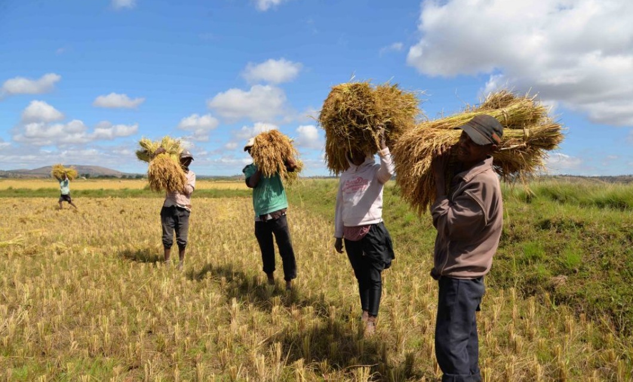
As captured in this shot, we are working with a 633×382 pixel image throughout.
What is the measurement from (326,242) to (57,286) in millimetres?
4976

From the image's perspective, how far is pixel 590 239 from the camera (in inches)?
194

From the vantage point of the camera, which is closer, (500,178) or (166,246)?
(500,178)

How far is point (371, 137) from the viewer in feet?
11.2

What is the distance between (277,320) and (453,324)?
2162mm

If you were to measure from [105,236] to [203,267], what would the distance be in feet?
14.4

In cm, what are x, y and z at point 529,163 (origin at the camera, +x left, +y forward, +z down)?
(-158, 276, -21)

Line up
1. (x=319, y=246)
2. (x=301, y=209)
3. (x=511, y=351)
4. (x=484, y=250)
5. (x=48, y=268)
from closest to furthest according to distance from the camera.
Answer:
(x=484, y=250) → (x=511, y=351) → (x=48, y=268) → (x=319, y=246) → (x=301, y=209)

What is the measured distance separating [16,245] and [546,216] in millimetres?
10220

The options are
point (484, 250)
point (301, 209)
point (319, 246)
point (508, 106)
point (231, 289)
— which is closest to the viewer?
point (484, 250)

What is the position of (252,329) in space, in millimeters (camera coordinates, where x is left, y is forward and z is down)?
(668, 3908, 1452)

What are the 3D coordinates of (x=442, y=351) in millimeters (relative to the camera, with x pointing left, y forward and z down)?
(-803, 2377, 1028)

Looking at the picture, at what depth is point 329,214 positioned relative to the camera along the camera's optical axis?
44.7 feet

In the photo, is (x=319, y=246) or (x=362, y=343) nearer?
(x=362, y=343)

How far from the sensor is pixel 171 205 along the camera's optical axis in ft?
19.7

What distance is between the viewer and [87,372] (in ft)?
10.0

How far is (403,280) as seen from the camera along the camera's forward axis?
546 cm

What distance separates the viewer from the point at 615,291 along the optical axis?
4.01m

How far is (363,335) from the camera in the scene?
3615 millimetres

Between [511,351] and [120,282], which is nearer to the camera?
[511,351]

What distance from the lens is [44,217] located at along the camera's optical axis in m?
12.9

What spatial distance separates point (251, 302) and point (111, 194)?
87.6 feet

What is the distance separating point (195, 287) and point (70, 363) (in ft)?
7.09
